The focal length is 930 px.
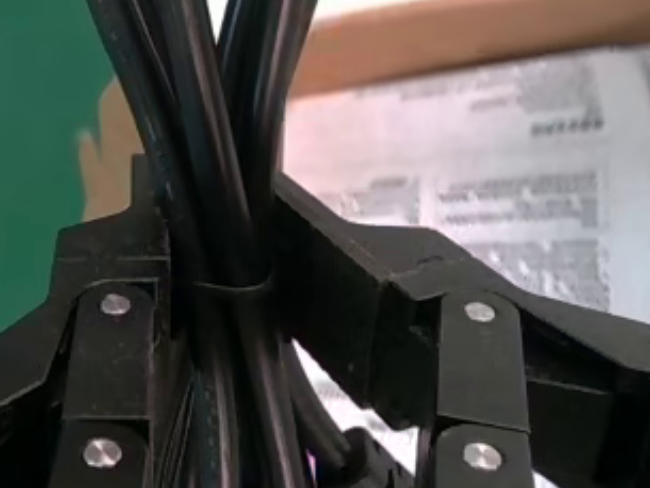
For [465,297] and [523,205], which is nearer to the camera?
[465,297]

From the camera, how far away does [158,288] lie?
124mm

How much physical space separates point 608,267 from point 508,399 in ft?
0.737

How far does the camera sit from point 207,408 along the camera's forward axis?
142 mm

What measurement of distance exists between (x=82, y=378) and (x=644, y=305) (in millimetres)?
244

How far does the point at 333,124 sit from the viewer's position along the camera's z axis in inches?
14.71

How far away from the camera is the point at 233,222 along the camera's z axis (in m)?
0.138

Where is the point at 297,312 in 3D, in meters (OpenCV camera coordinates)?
(-0.005, 0.010, 0.148)

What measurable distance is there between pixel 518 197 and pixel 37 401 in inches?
9.98

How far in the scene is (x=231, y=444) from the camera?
14.2 cm

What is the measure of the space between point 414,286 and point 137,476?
0.163ft

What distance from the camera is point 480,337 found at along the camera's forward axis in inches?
4.64

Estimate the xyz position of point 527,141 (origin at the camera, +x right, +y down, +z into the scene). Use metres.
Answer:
(0.068, -0.036, 0.338)

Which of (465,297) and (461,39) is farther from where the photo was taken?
(461,39)

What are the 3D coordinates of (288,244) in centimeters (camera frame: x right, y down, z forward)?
(-0.6, 0.0, 14.6)

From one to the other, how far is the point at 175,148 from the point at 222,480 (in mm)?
50

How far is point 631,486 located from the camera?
0.121 meters

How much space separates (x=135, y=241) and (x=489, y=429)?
0.060 metres

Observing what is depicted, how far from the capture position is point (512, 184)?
33.9 cm

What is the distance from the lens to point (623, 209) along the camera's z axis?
1.050 feet

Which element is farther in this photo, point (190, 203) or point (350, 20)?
point (350, 20)
